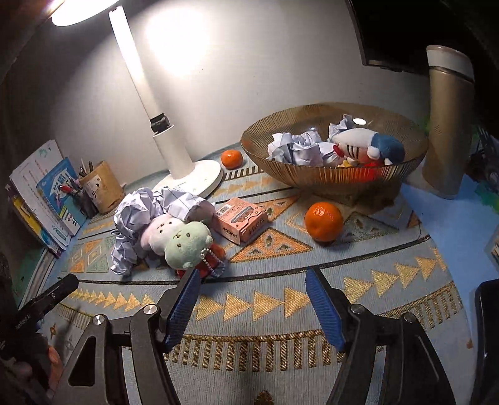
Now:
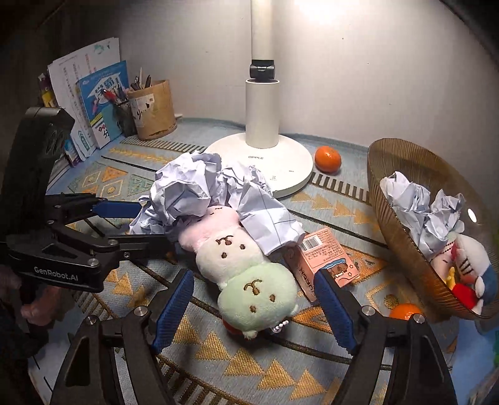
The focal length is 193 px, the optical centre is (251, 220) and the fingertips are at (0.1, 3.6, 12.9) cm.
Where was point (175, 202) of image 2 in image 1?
[129, 219]
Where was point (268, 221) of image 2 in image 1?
[179, 203]
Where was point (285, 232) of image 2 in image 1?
[191, 204]
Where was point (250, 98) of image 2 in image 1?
[161, 146]
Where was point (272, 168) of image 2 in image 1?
[192, 184]
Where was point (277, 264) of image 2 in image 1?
[192, 222]
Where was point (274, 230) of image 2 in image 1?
[184, 205]
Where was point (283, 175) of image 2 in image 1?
[200, 184]
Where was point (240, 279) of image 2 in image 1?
[171, 237]
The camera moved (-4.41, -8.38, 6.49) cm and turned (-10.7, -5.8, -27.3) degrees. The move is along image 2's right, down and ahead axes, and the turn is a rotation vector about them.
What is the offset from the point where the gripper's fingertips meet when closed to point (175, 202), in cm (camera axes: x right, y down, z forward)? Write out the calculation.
In image 1: (129, 219)
Lens distortion: too large to triangulate
Depth ≈ 12.9 cm
Right of the camera ≈ -5.5 cm
Down from the camera ≈ -1.3 cm
Offset = (right, down, depth) - fingertips = (-5.5, -1.3, 12.9) - (0.1, 3.6, 12.9) = (-5.6, -4.9, 0.0) cm
If I closed now, would that point be between the fingertips? no
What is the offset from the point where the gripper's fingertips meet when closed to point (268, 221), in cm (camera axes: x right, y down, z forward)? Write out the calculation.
In image 1: (179, 203)
Lens distortion: small
With the camera's turn undone = (179, 203) rotated by (10.7, 5.8, 27.3) degrees = (221, 140)
Shift in y = 140 - 221 = -81 px
Pixels from centre = 140 - 220 = -80 px
Depth = (focal length * move down - pixels from centre * move ahead) / shift = (193 * (-8.38) - (-80) * 6.49) / (-81) = (-1617.34 - (-519.2)) / (-81) = -1098.14 / (-81) = 13.6 cm
Right of the camera = (x - centre x) * depth / focal length = (268 - 251) * 13.6 / 193 = 1.2 cm
Down from the camera = (y - centre y) * depth / focal length = (221 - 220) * 13.6 / 193 = 0.1 cm
Offset = (right, down, depth) - fingertips = (1.2, 0.1, 13.6) - (0.1, 3.6, 12.9) = (1.1, -3.5, 0.7) cm
If I closed now, would that point be between the fingertips? no
